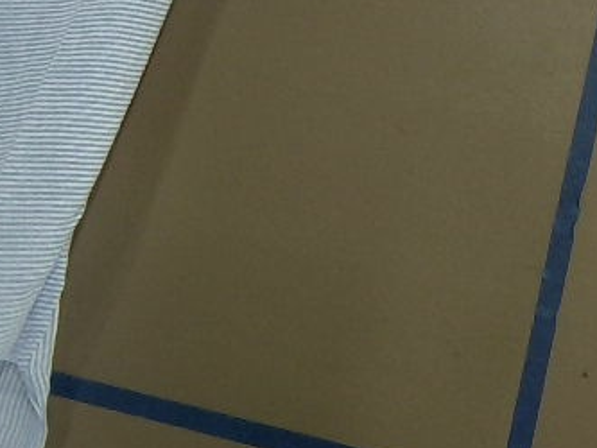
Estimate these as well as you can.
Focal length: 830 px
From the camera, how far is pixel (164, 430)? approximately 36.1 cm
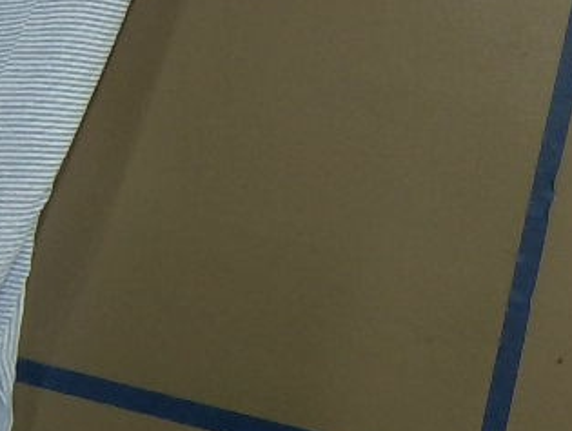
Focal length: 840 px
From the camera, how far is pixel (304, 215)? approximately 36.3 cm
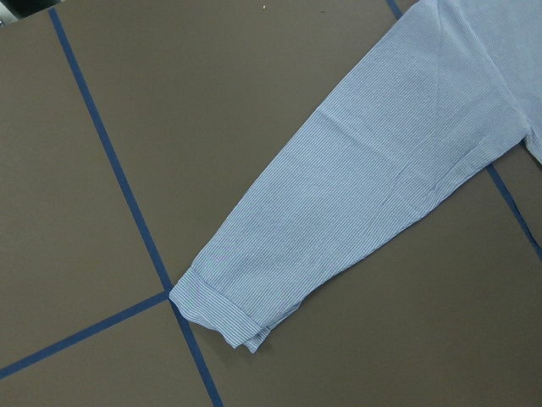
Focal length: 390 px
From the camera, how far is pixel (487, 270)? approximately 44.8 cm
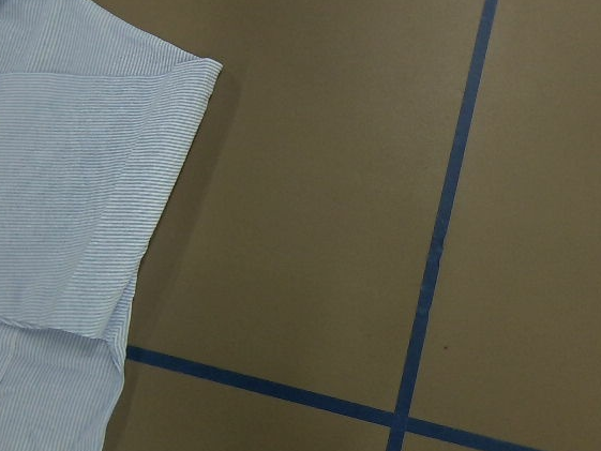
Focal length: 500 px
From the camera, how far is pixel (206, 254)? approximately 36.8 cm
